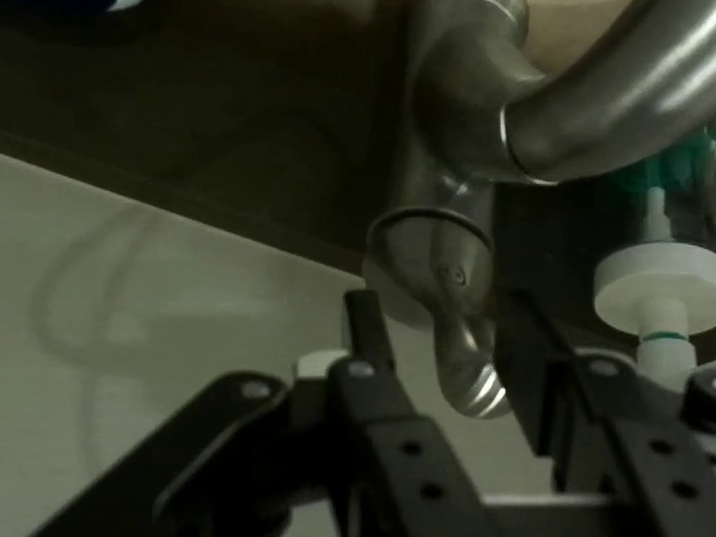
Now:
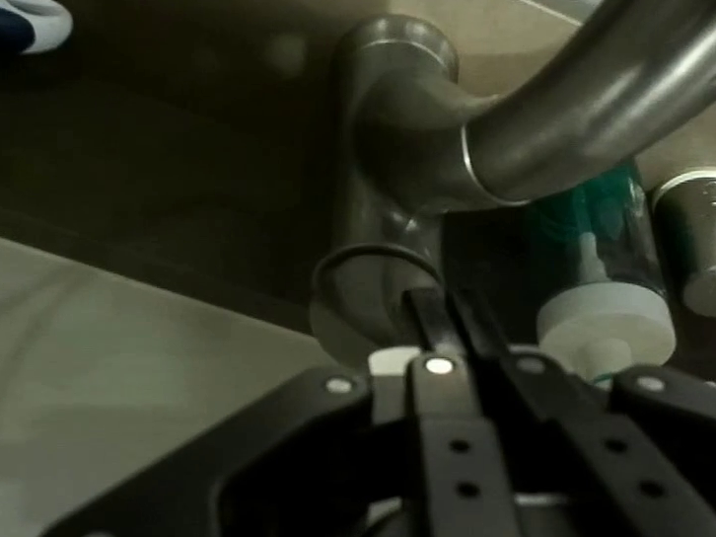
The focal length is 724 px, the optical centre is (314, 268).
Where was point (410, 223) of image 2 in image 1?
[461, 188]
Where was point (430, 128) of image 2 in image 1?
[477, 103]
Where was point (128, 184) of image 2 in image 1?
[204, 133]
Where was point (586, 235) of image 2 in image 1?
[654, 190]
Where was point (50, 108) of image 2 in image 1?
[133, 59]
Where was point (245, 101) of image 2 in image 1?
[316, 50]
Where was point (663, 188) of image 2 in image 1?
out of view
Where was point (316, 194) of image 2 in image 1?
[384, 143]
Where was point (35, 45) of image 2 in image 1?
[118, 4]
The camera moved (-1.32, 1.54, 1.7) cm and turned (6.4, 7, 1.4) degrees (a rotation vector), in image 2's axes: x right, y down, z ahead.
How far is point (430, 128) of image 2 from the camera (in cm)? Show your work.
Match in image 1: (477, 103)
Lens distortion: small
Corrected for the turn = (477, 103) rotated by (-6.4, -7, -1.4) degrees = (381, 186)
Shift in y = 186 - 128 = 58 px
Pixels from centre = 186 - 268 = -82 px
Depth = (focal length · move down - pixels from centre · move ahead) / shift = (724 · 1.54 - (-82) · 1.7) / 58 = (1114.96 - (-139.4)) / 58 = 1254.36 / 58 = 21.6 cm
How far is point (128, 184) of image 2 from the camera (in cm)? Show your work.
Match in image 1: (204, 133)
Lens distortion: small
Corrected for the turn = (204, 133) rotated by (-6.4, -7, -1.4) degrees = (111, 217)
Shift in y = 217 - 184 = 33 px
Pixels from centre = 217 - 268 = -51 px
Depth = (focal length · move down - pixels from centre · move ahead) / shift = (724 · 1.54 - (-51) · 1.7) / 33 = (1114.96 - (-86.7)) / 33 = 1201.66 / 33 = 36.4 cm
